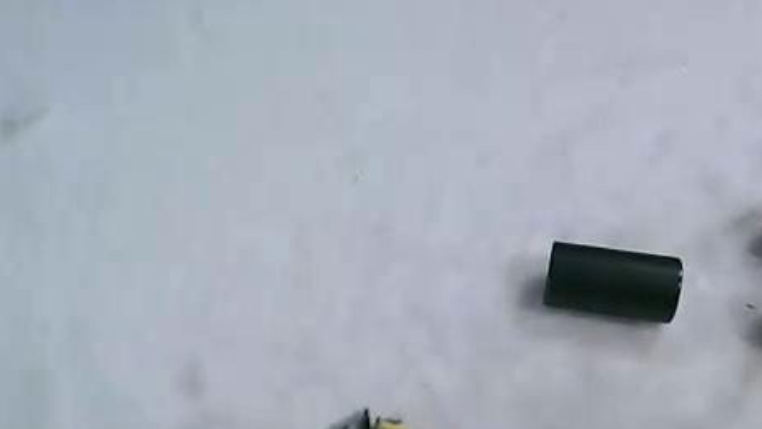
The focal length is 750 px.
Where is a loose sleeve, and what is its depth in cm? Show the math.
Position in the image: (613, 281)
Endpoints: (547, 274), (679, 292)
Apparent size = sqrt((679 - 547)**2 + (292 - 274)**2) = 133 px
Physical size ~ 3.2 cm
Depth = focal length * physical size / apparent size = 750 * 3.2 / 133 = 18.0 cm
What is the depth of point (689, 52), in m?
0.237
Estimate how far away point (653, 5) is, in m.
0.246
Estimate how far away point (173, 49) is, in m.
0.243
